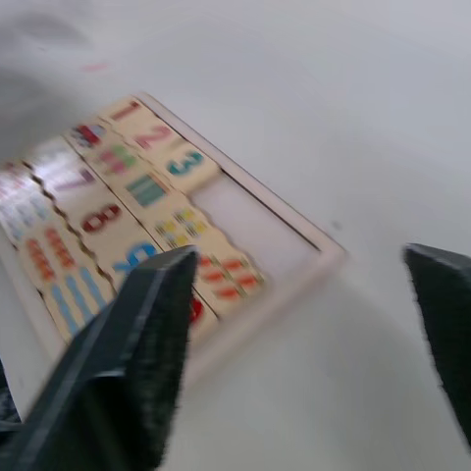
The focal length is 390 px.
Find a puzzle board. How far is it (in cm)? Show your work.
Location: (130, 186)
Edges: (30, 321), (234, 162)
Apparent size = √((234 − 30)² + (321 − 162)²) = 259 px
True size ≈ 13.1 cm
Distance from the camera = focal length × true size / apparent size = 390 × 13.1 / 259 = 19.7 cm
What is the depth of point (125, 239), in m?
0.195
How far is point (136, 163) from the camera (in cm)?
23.1
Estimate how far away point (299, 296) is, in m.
0.172
